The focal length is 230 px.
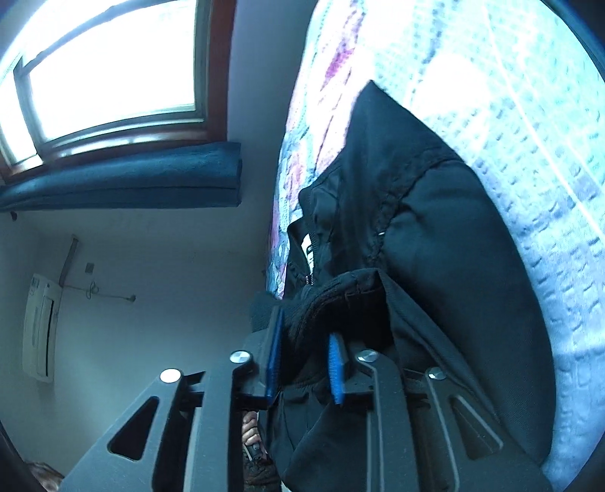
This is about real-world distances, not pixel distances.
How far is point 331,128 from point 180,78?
760mm

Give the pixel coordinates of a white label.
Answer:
(308, 252)

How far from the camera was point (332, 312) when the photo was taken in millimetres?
102

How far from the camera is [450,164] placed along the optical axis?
0.084 m

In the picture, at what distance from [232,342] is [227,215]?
0.699 metres

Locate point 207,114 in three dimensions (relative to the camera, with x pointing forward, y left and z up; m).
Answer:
(0.637, 0.336, 0.481)

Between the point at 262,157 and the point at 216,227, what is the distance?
1.754 feet

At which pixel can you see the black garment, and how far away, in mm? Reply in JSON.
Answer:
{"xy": [435, 242], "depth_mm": 88}

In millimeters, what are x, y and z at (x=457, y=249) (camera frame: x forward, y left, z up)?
(79, -60, 3)

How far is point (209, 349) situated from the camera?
1154 millimetres

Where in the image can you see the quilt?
(529, 151)

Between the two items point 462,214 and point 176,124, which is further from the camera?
point 176,124

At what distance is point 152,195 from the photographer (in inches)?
27.72

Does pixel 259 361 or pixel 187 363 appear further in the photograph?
pixel 187 363

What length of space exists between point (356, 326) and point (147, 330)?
1412mm

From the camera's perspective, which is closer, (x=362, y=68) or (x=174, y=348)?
(x=362, y=68)

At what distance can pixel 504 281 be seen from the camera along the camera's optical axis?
0.061 m

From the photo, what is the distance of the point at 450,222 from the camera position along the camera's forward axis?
3.25 inches

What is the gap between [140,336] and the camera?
1.048m

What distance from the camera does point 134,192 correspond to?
68.6 centimetres
